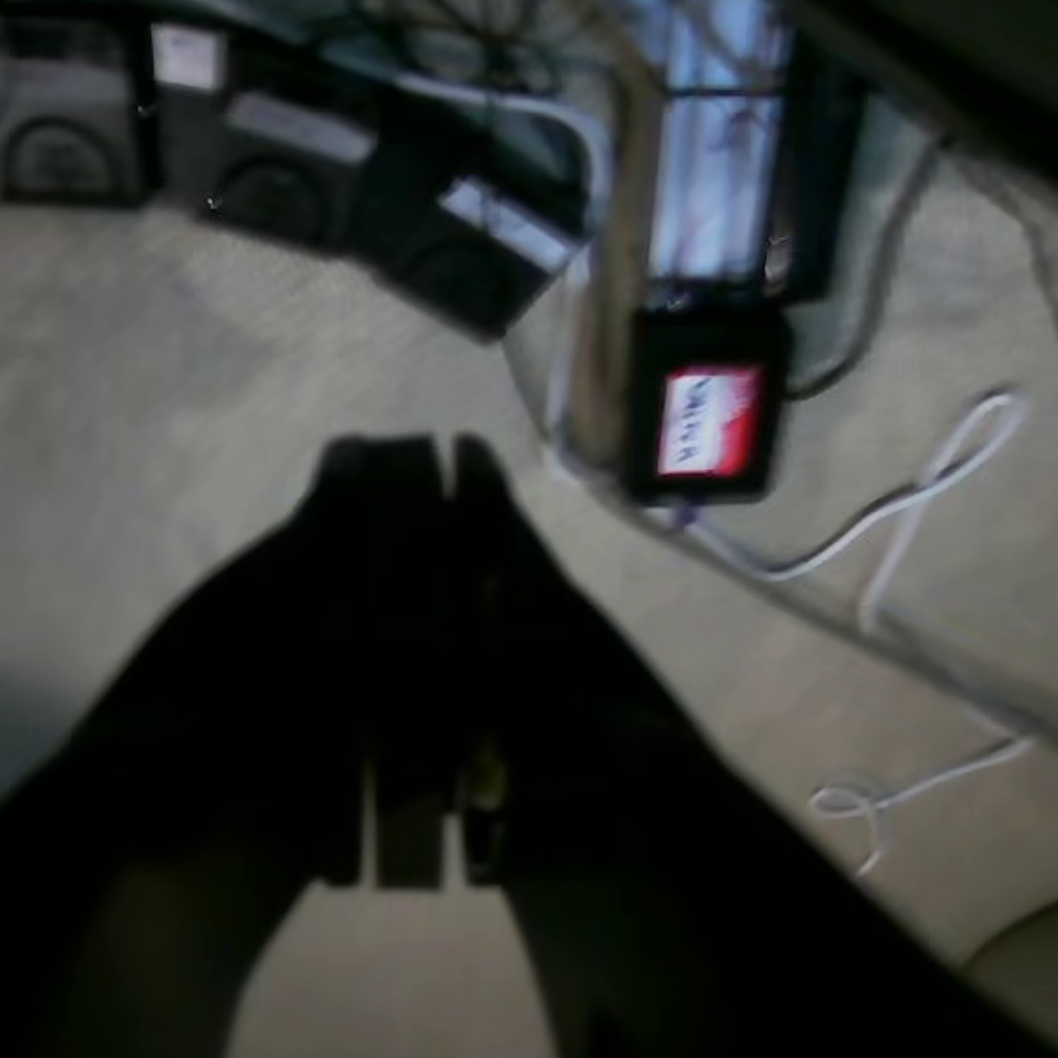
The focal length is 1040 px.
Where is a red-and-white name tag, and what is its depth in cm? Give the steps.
Location: (710, 422)
Edge pixels: (659, 421), (757, 425)
Apparent size = sqrt((757 - 659)^2 + (425 - 421)^2) = 98 px
Actual size: about 6.3 cm
Distance from the camera = focal length * actual size / apparent size = 1040 * 6.3 / 98 = 66.9 cm
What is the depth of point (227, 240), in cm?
67.6
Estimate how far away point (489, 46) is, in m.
0.575
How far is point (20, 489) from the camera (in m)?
0.797
